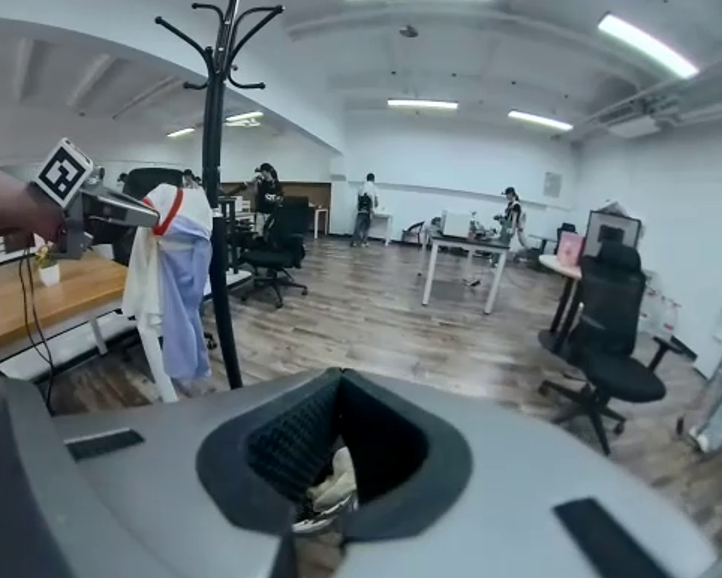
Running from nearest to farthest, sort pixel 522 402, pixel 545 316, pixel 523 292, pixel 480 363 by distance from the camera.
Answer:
pixel 522 402, pixel 480 363, pixel 545 316, pixel 523 292

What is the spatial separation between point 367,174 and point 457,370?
4.407m

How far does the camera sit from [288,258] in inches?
79.70

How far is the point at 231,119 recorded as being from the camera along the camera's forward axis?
379.0 centimetres

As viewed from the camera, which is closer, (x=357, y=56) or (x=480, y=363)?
(x=480, y=363)

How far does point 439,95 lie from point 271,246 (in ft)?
13.713

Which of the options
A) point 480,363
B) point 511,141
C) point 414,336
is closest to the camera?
point 480,363

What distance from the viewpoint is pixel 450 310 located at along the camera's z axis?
7.626ft

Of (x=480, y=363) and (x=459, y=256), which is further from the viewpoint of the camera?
(x=459, y=256)

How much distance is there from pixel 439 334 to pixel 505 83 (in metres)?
4.227

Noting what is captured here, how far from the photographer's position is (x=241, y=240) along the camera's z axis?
255.5cm

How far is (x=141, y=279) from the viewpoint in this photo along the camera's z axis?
445 mm

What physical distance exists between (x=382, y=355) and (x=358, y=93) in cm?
468.8

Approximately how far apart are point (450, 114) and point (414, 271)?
3.659m

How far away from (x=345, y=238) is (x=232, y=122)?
13.047 feet

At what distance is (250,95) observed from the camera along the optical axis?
1772 millimetres

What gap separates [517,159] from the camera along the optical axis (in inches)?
155.23

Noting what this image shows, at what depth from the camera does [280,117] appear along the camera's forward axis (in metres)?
2.406

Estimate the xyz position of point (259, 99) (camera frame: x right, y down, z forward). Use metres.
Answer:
(-1.143, -2.174, 1.917)

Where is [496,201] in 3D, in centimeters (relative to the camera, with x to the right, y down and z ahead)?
(305.3, -187.4, 443.4)

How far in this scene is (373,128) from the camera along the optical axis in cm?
438.5

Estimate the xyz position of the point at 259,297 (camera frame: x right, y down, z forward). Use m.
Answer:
(-1.028, 0.098, 2.176)

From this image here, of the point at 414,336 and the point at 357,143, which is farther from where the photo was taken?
the point at 357,143
